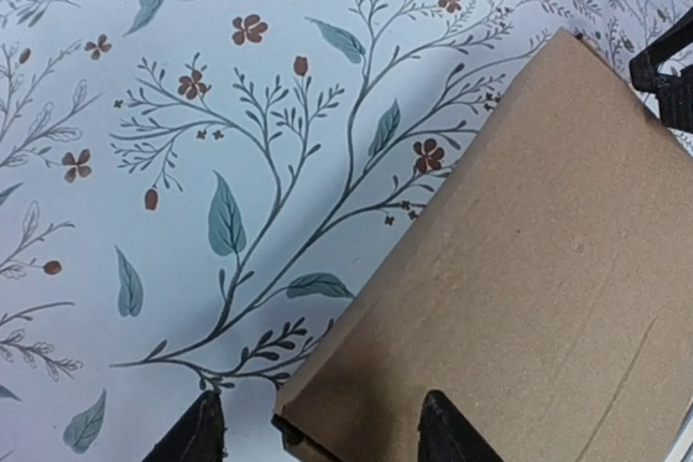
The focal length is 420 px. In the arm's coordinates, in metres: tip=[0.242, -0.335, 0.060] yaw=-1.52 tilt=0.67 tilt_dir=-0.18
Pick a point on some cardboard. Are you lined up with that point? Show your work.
Cardboard: at (546, 295)
Going straight down, the gripper lands at: (319, 408)
Gap right in the picture ≈ 0.066 m
Gap up in the picture ≈ 0.027 m
Picture right, in the arm's axes = (cos(yaw), sin(yaw)) = (cos(-1.52), sin(-1.52)) = (0.051, -0.999)
Picture up, in the arm's axes = (-sin(yaw), cos(yaw)) = (0.999, 0.051)
Move = gap right * picture right + gap up * picture up = 0.066 * (0.051, -0.999) + 0.027 * (0.999, 0.051) = (0.030, -0.065) m
Goal = tip + move = (0.242, -0.335) + (0.030, -0.065) = (0.272, -0.400) m
Length of the move = sqrt(0.030^2 + (-0.065)^2) = 0.072 m
Lined up (within 0.02 m)? 0.072 >= 0.02, so no
